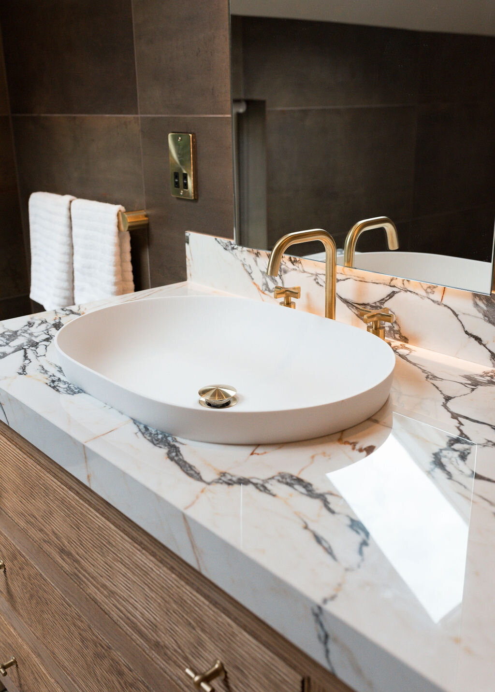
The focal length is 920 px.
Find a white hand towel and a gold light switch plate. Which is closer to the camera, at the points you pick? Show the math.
White hand towel: at (51, 249), depth ≈ 253.5 cm
Gold light switch plate: at (182, 164), depth ≈ 213.6 cm
Compare the depths: 213.6 < 253.5
Closer to the camera: gold light switch plate
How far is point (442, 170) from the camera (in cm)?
161.6
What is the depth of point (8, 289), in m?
2.94
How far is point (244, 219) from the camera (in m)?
2.00
